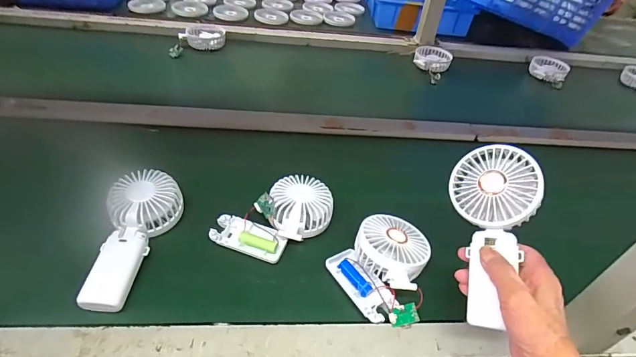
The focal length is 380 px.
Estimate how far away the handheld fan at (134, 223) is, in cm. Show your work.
Opposite edges: (154, 169), (111, 312)
Actual span ≈ 17.9 cm
Apparent span = √((154 − 111)² + (312 − 169)²) = 149 px
Depth = focal length × actual span / apparent span = 380 × 17.9 / 149 = 45.7 cm
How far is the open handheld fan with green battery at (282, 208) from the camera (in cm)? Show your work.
Opposite edges: (227, 248), (327, 186)
Actual span ≈ 15.5 cm
Apparent span = √((327 − 227)² + (248 − 186)²) = 118 px
Depth = focal length × actual span / apparent span = 380 × 15.5 / 118 = 49.9 cm
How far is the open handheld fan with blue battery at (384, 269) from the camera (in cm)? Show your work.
Opposite edges: (378, 214), (378, 323)
Actual span ≈ 13.2 cm
Apparent span = 323 − 214 = 109 px
Depth = focal length × actual span / apparent span = 380 × 13.2 / 109 = 46.0 cm
